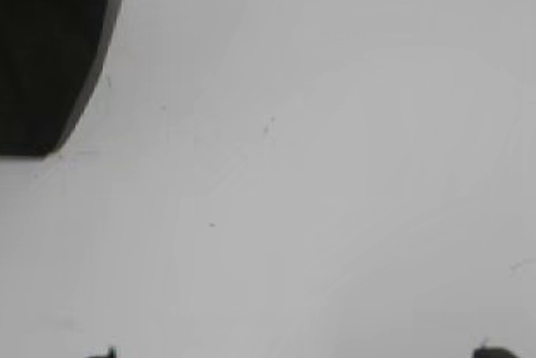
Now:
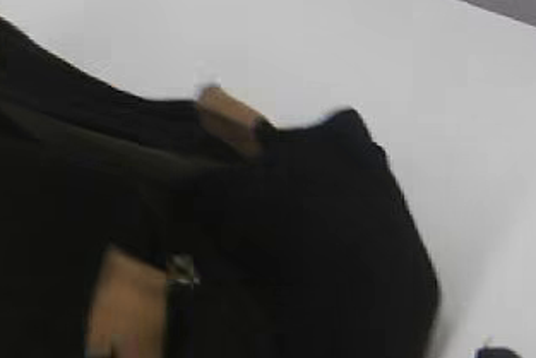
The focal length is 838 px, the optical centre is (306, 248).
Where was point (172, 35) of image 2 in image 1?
out of view
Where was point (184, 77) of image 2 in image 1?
out of view
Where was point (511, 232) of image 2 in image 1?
out of view
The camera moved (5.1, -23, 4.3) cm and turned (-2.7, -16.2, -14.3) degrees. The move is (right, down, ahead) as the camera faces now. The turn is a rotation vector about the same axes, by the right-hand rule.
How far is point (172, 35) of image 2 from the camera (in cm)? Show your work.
Match in image 1: out of view, so can't triangulate
Depth ≈ 60.7 cm
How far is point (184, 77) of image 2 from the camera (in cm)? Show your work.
Match in image 1: out of view, so can't triangulate
Depth ≈ 58.4 cm
